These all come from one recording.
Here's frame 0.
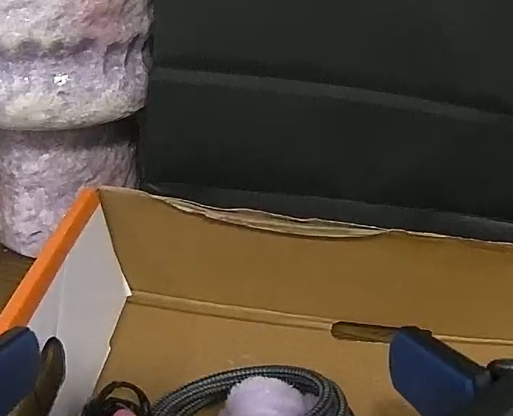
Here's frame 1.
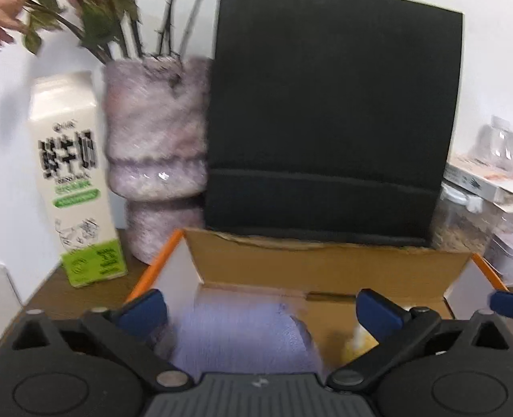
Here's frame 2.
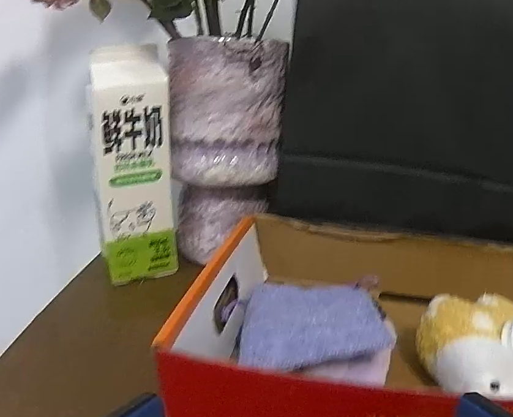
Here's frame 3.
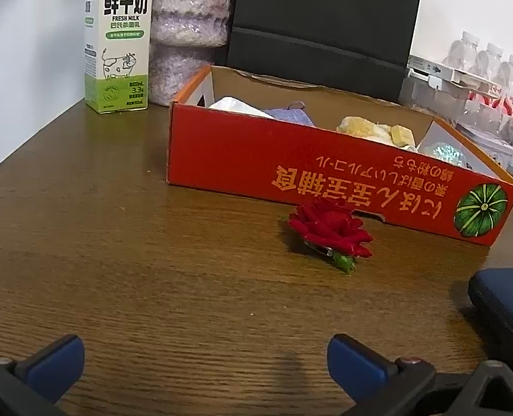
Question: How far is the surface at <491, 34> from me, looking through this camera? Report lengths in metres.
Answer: 0.565 m.

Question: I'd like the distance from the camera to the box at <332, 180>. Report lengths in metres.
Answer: It's about 0.300 m away.

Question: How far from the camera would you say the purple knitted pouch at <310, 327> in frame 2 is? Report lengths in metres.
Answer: Its depth is about 0.287 m.

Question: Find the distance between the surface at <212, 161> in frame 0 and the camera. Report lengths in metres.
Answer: 0.279 m.

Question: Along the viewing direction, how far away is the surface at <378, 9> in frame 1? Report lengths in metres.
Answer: The surface at <378, 9> in frame 1 sits about 0.220 m away.

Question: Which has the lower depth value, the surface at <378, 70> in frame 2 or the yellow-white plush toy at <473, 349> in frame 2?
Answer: The yellow-white plush toy at <473, 349> in frame 2.

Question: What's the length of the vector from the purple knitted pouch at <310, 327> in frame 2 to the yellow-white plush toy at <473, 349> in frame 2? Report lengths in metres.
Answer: approx 0.110 m

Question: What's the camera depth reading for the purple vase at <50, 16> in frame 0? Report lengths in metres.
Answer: About 0.226 m from the camera.

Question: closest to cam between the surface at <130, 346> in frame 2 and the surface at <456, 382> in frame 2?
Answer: Should be the surface at <456, 382> in frame 2.

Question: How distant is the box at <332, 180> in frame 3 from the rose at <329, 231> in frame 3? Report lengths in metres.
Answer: roughly 0.072 m

